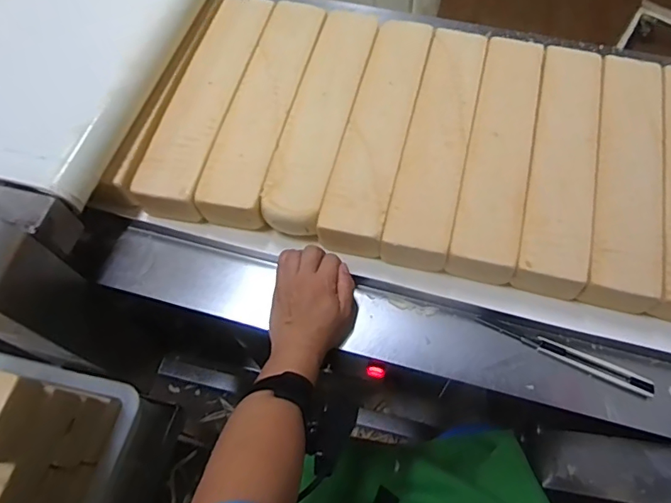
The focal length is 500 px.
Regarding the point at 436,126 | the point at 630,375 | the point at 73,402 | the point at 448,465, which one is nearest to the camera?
the point at 630,375

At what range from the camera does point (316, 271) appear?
55.4cm

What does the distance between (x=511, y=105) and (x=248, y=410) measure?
1.618 ft

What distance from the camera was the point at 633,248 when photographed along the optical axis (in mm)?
542

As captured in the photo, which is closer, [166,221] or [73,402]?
[73,402]

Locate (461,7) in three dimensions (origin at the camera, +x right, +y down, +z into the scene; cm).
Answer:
(56.4, -108.7, 219.4)

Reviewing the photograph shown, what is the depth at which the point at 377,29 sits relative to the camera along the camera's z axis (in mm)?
725

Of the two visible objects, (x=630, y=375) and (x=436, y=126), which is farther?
(x=436, y=126)

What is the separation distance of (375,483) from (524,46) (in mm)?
642

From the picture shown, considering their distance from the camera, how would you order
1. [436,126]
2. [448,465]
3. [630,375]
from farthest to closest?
[448,465] > [436,126] > [630,375]

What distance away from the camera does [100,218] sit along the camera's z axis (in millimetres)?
652

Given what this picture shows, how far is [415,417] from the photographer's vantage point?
1.367 meters

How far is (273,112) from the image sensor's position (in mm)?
658

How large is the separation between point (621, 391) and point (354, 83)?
1.631 feet

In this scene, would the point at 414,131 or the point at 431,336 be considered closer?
the point at 431,336

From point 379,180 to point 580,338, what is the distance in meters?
0.293

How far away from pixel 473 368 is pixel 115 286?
1.381ft

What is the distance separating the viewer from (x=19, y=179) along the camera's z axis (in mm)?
568

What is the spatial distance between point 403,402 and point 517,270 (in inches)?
36.23

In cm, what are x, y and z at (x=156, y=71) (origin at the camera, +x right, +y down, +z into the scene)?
(-23.0, -23.4, 67.3)

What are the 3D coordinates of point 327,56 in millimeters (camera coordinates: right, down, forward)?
(-10, -272, 705)

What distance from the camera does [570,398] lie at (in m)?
0.519

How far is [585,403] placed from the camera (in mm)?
516
